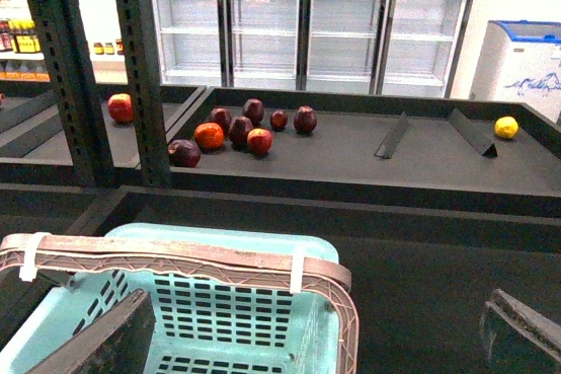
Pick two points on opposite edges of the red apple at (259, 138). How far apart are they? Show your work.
Physical size ~ 8.2 cm
Edge pixels: (259, 128), (259, 155)
Apparent size = 155 - 128 = 27 px
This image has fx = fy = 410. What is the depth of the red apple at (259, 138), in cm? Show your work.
Distance from the camera = focal length * physical size / apparent size = 410 * 8.2 / 27 = 124.5 cm
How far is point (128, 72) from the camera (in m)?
0.732
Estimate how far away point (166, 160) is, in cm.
86.9
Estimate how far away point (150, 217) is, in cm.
86.1
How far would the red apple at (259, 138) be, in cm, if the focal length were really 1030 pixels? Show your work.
Distance from the camera = focal length * physical size / apparent size = 1030 * 8.2 / 27 = 312.8 cm
